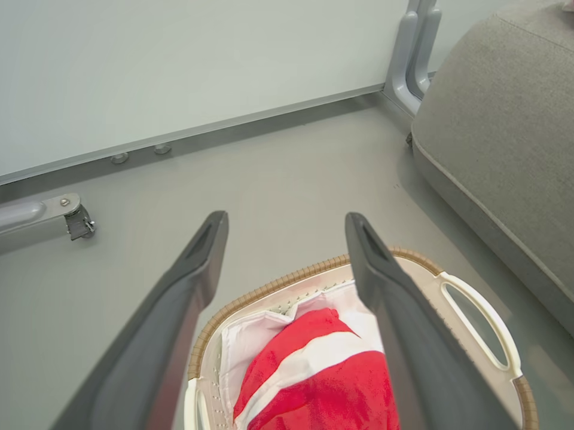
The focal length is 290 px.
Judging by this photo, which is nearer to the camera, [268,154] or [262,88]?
[262,88]

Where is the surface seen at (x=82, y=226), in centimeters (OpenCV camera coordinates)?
(-35.1, 2.0, 48.7)

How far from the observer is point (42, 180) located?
608 mm

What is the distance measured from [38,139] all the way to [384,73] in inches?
28.67

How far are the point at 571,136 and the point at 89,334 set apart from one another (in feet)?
2.195

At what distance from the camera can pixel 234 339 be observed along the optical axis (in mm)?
315

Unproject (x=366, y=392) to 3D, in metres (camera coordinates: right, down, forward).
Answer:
(0.073, 0.161, 0.269)

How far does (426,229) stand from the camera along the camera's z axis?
0.549 metres

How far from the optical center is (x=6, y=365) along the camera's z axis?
398 millimetres

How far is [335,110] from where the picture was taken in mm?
769

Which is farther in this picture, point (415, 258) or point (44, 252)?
point (44, 252)

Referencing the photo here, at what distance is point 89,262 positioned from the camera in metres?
0.496

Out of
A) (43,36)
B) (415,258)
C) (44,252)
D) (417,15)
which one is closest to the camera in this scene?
(415,258)

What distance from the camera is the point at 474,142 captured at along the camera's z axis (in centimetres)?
41.1

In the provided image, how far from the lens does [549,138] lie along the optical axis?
0.324 meters

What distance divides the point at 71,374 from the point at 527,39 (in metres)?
0.734

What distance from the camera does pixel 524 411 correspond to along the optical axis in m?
0.257

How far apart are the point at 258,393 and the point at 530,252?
1.270ft

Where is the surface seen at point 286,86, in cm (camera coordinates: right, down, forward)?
(0.0, -27.3, 61.0)

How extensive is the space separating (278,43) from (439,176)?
376 millimetres

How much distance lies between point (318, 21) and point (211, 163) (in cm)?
35.4

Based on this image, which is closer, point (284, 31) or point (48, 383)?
point (48, 383)

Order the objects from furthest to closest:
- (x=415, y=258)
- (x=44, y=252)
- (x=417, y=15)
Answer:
(x=417, y=15) → (x=44, y=252) → (x=415, y=258)
